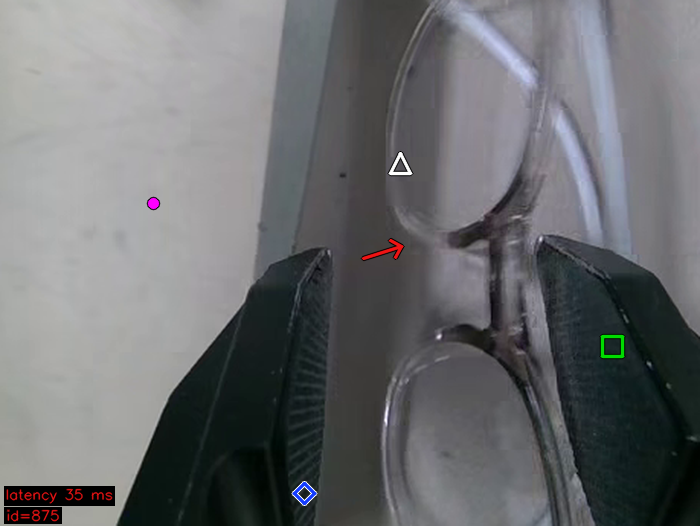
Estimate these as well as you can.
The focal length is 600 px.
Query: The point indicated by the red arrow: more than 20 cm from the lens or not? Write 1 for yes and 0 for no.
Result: 0
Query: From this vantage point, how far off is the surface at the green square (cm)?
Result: ~7.2 cm
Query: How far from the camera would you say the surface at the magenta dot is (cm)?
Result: ~14.2 cm
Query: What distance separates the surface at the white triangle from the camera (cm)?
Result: ~12.7 cm
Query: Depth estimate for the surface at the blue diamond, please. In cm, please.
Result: ~7.3 cm
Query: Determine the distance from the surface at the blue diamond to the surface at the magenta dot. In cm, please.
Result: ~9.0 cm
